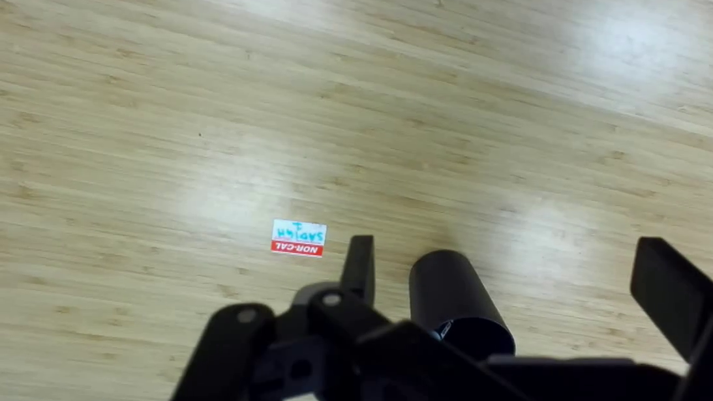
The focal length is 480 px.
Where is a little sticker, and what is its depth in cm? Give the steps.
Location: (297, 236)
Edge pixels: (272, 235), (324, 241)
Apparent size = sqrt((324 - 272)^2 + (241 - 235)^2) = 52 px
True size: about 5.1 cm
Depth = focal length * true size / apparent size = 480 * 5.1 / 52 = 47.1 cm
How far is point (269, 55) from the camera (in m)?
0.400
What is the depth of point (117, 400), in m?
0.535
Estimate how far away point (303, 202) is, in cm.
46.1
